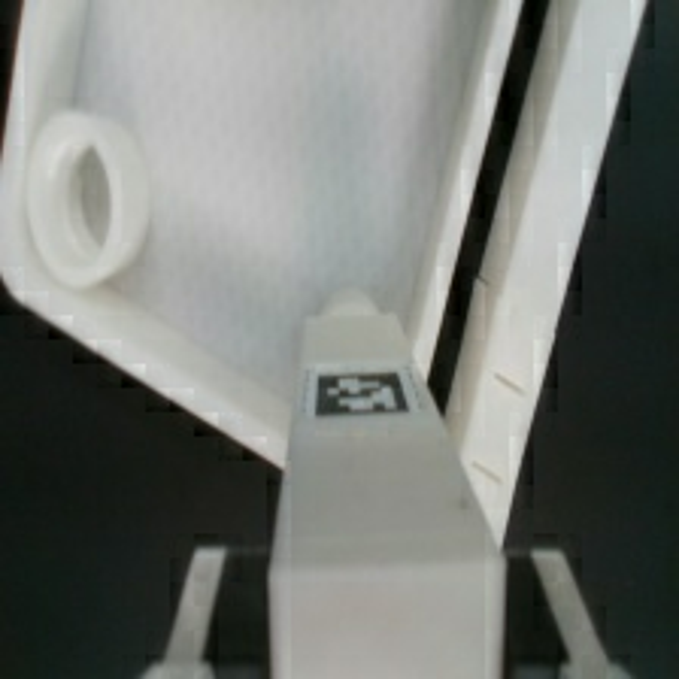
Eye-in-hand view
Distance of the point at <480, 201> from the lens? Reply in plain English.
In camera coordinates, the point at <480, 201> has a depth of 19.0cm.

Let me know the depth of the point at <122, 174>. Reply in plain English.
Relative to the camera, the point at <122, 174> sits at a depth of 17.2cm.

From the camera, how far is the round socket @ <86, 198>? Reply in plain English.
The distance from the camera to the round socket @ <86, 198> is 18.9cm.

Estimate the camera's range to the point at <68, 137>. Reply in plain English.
Along the camera's viewing axis, the point at <68, 137> is 16.9cm out.

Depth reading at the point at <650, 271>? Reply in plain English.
As far as I can tell, the point at <650, 271> is 19.5cm from the camera.

